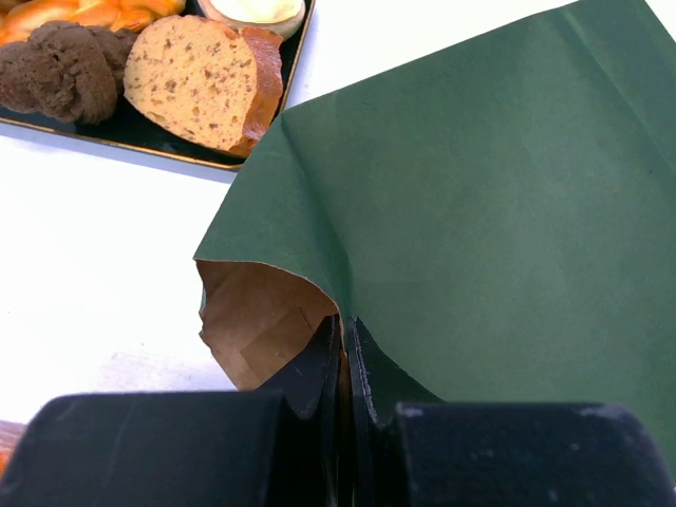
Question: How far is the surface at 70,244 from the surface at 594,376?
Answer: 37.3 cm

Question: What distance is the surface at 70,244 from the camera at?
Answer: 29.8 cm

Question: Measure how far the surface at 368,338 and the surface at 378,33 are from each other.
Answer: 30.8 cm

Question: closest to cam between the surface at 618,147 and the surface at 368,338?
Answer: the surface at 368,338

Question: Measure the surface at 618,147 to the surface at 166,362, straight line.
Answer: 36.7 cm

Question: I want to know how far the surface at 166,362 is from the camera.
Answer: 28.1 cm

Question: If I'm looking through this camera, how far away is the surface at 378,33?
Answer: 34.5 cm

